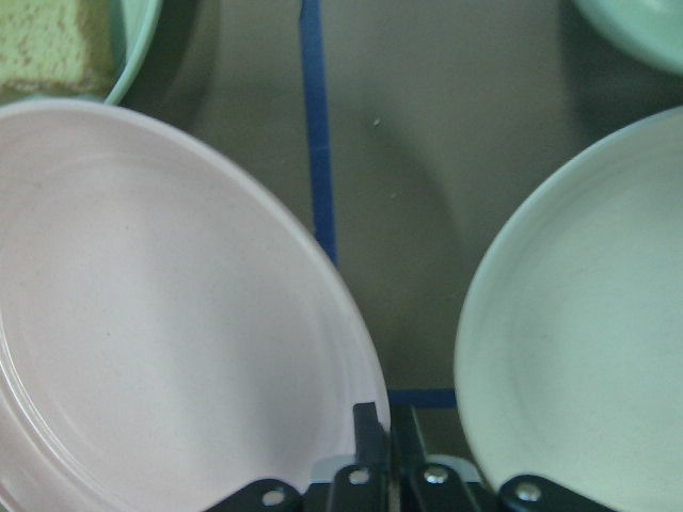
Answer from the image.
Along the optical axis, the spot at pixel (440, 294) lies beyond the spot at pixel (139, 147) by three inches.
Along the optical axis, the spot at pixel (206, 126) lies beyond the spot at pixel (107, 334) by two inches.
The camera's distance to the spot at pixel (666, 84) comes out to nine inches.
The camera sees the spot at pixel (602, 220) at a depth of eight inches.
The depth at the spot at pixel (34, 435) is eight inches.
The spot at pixel (602, 220) and the spot at pixel (139, 147) sit about seven inches from each other.
